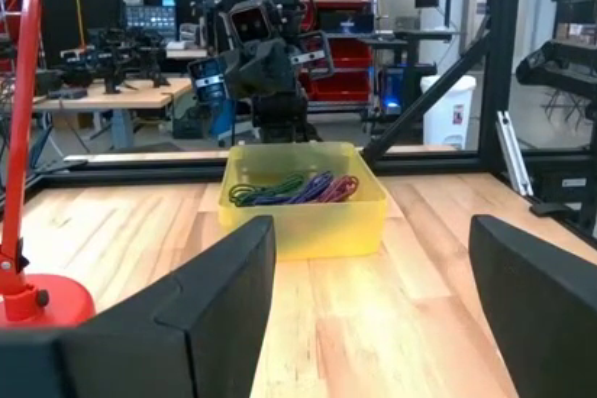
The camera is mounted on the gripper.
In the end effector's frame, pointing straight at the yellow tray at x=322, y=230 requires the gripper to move down.
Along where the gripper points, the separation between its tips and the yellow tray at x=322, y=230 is 35.5 centimetres.
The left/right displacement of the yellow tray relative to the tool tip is 2.4 centimetres left.
